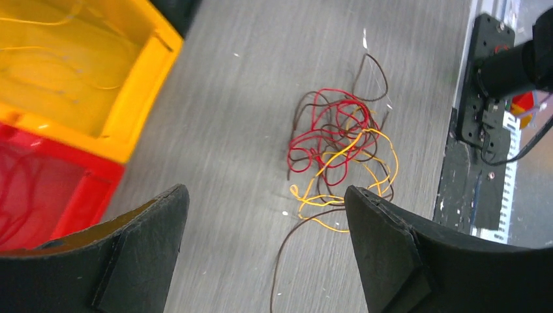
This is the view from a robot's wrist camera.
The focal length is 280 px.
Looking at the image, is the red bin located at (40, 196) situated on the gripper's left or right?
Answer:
Left
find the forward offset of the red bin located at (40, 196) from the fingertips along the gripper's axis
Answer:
Approximately 0.04 meters
